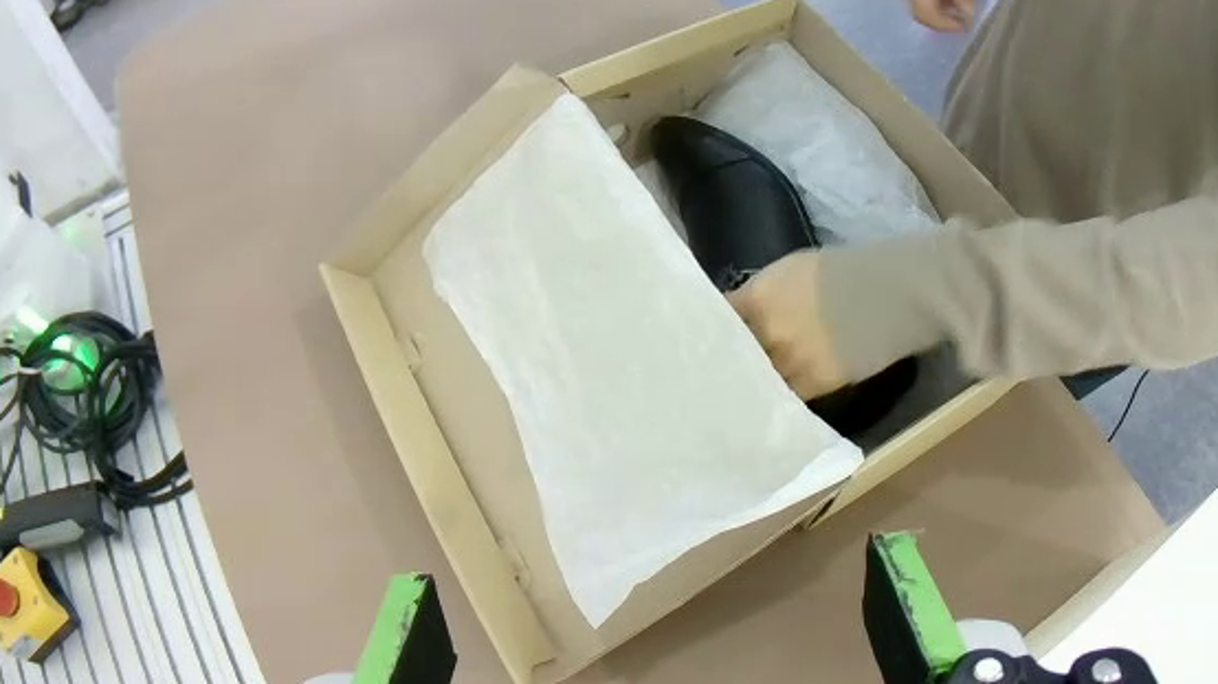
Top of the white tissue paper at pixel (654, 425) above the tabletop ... 12.6 cm.
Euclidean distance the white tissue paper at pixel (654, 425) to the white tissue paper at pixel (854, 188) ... 20.6 cm.
